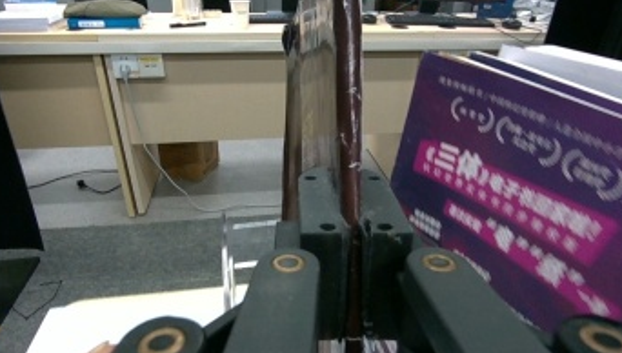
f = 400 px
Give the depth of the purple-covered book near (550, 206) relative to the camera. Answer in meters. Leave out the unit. 0.198
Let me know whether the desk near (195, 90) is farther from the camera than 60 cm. Yes
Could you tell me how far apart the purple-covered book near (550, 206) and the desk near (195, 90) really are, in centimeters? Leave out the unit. 142.1
